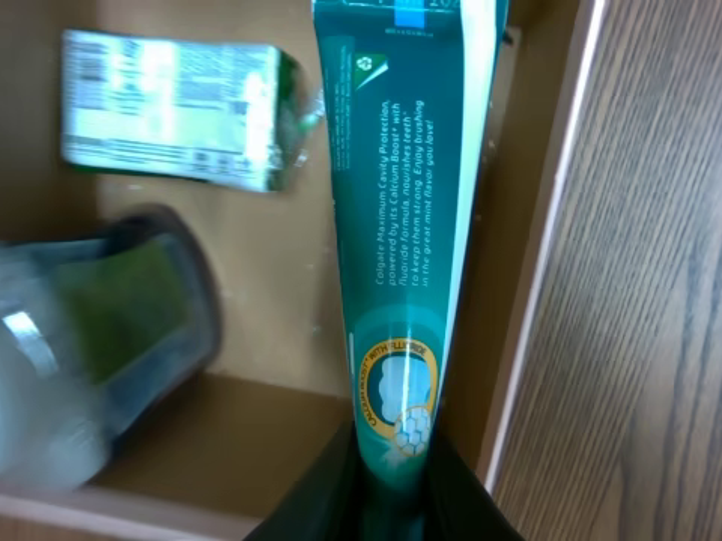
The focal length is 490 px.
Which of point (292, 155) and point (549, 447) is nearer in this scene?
point (292, 155)

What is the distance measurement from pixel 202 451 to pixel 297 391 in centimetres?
6.3

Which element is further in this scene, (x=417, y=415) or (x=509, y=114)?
(x=509, y=114)

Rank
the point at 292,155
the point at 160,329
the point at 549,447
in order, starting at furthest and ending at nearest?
the point at 549,447
the point at 292,155
the point at 160,329

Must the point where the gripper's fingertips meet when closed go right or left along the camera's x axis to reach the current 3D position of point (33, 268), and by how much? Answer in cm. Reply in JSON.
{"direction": "left", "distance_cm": 10.2}

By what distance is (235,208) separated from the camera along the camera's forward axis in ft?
0.763

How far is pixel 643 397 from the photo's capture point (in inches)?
8.97

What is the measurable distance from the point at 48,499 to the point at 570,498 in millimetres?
231

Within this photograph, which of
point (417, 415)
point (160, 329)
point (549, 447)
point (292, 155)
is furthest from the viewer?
point (549, 447)

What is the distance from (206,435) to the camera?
209 mm

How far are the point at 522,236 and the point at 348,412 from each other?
5.72 inches

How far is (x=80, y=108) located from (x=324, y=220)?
0.108 meters

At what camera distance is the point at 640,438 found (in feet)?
0.764

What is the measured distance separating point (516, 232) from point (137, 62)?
16.0 centimetres

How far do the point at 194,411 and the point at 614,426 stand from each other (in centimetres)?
20.1

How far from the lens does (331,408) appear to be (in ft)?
0.797

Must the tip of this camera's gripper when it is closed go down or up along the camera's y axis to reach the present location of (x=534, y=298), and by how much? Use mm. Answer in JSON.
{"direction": "up", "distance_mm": 27}

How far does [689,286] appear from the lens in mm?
212

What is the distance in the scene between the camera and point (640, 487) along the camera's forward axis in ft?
0.785

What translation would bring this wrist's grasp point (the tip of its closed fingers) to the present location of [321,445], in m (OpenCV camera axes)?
(-0.021, 0.042, 0.118)

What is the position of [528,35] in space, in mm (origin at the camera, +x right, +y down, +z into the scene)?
(66, -93, 188)

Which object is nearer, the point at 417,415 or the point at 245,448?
the point at 417,415

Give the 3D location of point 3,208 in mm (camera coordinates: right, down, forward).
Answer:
(-132, -23, 186)

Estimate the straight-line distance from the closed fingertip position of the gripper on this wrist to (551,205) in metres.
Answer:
0.068

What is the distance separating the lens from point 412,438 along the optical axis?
0.234 feet

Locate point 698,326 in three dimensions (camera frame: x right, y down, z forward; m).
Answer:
(0.156, 0.026, 0.216)

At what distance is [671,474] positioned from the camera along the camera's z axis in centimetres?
23.5
